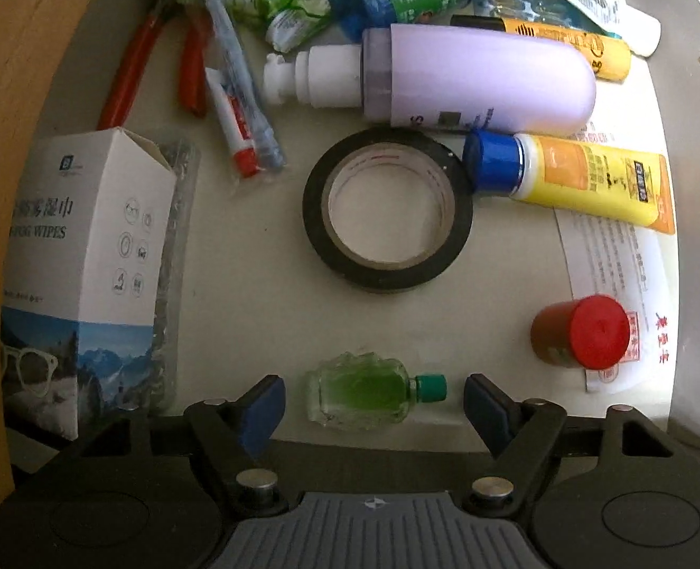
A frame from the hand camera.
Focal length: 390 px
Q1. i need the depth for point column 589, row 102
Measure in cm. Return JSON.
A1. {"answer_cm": 13.1}

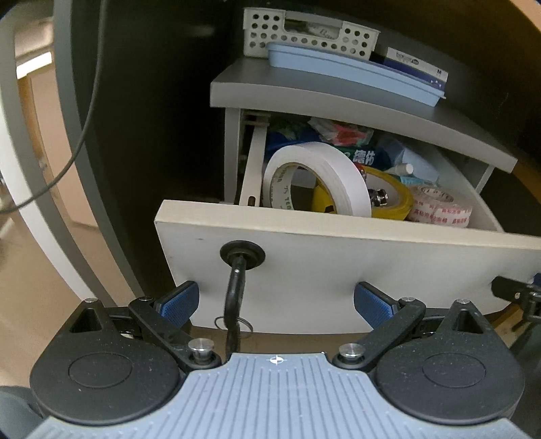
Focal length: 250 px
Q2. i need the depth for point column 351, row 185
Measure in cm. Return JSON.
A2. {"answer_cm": 16.1}

